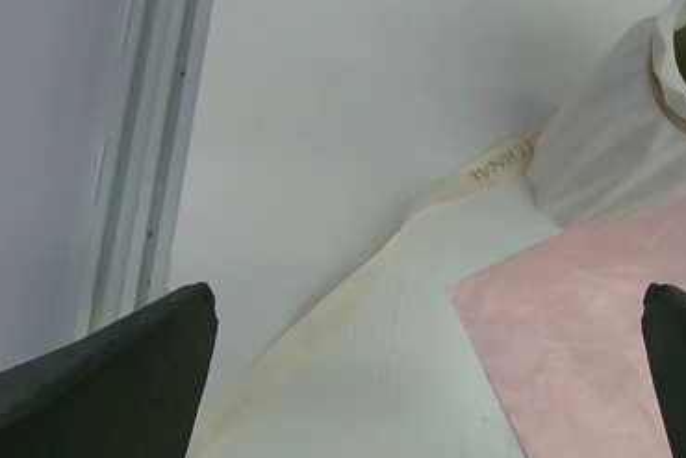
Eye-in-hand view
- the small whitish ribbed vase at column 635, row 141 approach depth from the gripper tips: 0.14 metres.
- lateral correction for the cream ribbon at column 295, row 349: 0.09 metres left.
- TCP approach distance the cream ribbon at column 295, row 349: 0.15 metres.
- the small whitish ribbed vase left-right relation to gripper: Right.
